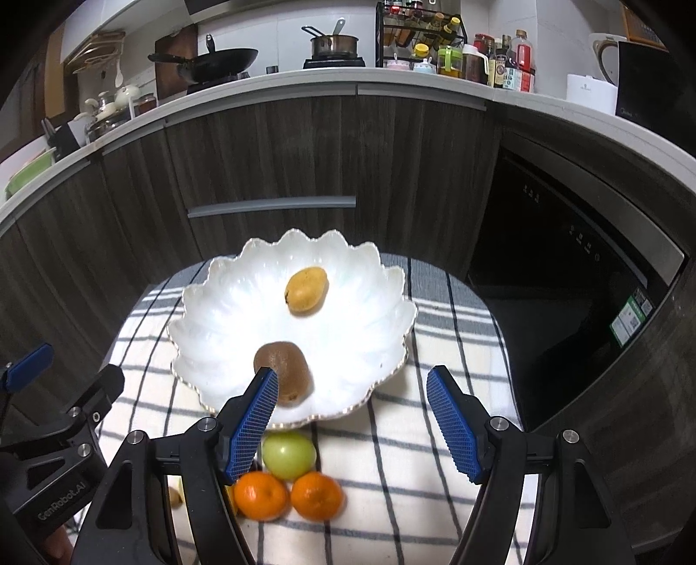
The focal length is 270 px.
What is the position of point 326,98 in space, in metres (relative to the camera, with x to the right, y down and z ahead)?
(-0.066, -0.518, 0.551)

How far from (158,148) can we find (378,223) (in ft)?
2.563

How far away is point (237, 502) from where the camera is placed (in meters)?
0.162

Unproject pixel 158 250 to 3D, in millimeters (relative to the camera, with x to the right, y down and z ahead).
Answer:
(-786, -199, 872)

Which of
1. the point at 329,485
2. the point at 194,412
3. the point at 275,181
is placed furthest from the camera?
the point at 275,181

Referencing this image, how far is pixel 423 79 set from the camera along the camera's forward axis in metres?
0.486

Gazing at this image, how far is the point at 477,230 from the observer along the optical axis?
2.710ft

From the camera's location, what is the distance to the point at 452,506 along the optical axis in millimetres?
183

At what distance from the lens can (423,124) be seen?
0.592 m

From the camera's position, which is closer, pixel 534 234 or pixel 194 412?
pixel 194 412

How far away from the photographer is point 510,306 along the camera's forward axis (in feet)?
2.035

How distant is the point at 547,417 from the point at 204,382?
0.618 metres

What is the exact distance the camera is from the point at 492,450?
64 millimetres

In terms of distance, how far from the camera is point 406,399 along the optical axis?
0.898 feet

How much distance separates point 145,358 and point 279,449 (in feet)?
0.853

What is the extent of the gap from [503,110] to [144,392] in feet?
3.135

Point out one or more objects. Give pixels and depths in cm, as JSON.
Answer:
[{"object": "black appliance", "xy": [566, 270], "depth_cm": 38.7}, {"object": "yellow-orange loquat", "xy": [306, 290], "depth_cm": 33.7}, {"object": "brown kiwi", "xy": [285, 372], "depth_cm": 24.1}, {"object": "green fruit", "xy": [288, 454], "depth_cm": 19.3}, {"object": "white scalloped bowl", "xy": [218, 304], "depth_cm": 33.4}]

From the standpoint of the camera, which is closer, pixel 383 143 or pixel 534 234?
pixel 534 234
